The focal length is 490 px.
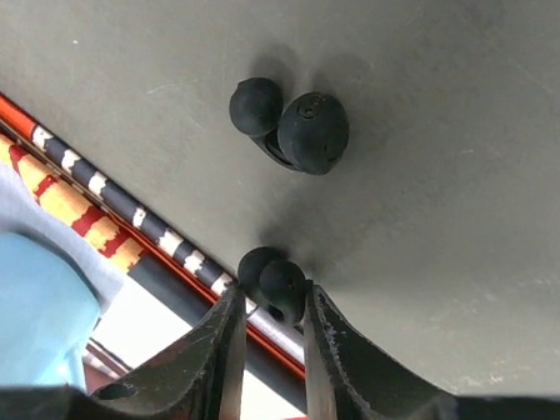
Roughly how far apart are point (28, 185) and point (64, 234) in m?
0.040

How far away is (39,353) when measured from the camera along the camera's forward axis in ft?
0.658

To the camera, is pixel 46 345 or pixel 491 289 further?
pixel 46 345

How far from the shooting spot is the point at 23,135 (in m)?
0.169

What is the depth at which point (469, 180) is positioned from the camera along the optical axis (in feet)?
0.337

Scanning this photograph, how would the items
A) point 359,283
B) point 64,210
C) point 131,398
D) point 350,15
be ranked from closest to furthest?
point 131,398 → point 350,15 → point 359,283 → point 64,210

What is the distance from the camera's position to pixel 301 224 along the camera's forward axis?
5.36 inches

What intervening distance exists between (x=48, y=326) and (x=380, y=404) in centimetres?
18.0

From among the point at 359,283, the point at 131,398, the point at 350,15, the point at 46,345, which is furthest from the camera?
the point at 46,345

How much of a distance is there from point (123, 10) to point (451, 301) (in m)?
0.110

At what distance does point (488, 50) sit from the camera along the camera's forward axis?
8.5cm

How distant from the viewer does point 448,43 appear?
87 millimetres

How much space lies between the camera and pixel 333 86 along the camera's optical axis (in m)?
0.104

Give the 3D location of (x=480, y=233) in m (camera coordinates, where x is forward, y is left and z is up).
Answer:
(0.110, -0.045, -0.005)

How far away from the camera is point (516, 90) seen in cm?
8.7

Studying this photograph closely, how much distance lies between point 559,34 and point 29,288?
0.205m

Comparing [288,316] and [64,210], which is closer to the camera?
[288,316]

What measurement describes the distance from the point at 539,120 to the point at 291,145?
1.81 inches

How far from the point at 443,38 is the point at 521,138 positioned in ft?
0.079

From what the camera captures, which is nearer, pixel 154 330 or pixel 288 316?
pixel 288 316

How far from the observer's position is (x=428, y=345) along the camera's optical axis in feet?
0.473

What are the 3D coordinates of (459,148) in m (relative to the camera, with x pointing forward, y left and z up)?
(0.099, -0.036, 0.013)

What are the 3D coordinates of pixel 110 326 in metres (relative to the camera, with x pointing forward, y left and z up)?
(0.256, 0.089, -0.062)
